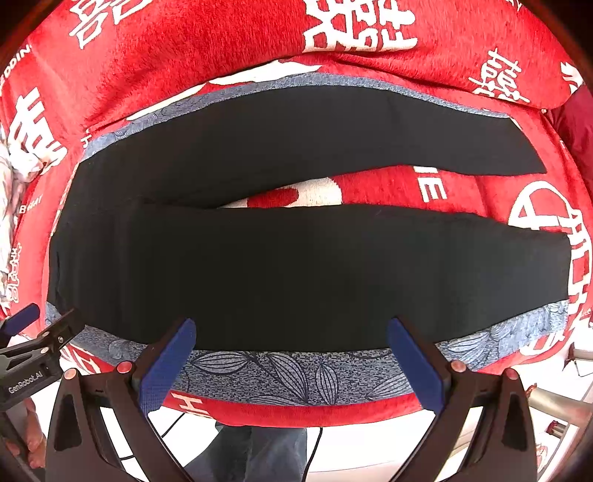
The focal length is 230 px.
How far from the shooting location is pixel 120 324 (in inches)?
6.97

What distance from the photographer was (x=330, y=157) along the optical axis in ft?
0.648

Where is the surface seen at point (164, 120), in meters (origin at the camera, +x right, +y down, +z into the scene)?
(-0.176, -0.180, 0.238)

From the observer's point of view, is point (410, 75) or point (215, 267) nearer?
point (215, 267)

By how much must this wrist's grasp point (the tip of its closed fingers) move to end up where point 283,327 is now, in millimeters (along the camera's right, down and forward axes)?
(-8, 23, 41)

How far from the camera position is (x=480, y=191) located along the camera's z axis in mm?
200

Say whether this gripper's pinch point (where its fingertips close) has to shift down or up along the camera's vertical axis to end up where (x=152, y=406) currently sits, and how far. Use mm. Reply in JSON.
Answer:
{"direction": "down", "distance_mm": 21}

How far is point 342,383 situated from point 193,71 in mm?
452

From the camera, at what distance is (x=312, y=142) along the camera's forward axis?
198 millimetres

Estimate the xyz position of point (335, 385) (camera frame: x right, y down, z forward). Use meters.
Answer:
(0.037, 0.112, 0.163)

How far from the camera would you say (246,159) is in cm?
20.1

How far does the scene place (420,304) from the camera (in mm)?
165

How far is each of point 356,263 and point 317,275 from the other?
33mm

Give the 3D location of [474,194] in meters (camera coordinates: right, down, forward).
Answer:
(0.214, -0.067, 0.197)

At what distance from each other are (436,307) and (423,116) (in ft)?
0.724

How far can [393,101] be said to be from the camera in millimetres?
208

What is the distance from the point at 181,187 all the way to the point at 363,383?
249 mm

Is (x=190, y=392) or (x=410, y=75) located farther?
(x=410, y=75)

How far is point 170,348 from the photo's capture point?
3.18 inches

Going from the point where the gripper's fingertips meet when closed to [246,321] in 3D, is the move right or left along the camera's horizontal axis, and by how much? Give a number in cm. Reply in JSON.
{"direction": "left", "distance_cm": 3.8}

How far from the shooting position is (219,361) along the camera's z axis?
171 millimetres

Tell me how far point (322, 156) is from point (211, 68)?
0.834 feet

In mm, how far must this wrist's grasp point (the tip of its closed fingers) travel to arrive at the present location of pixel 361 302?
67

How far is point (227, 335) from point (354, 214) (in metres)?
0.146
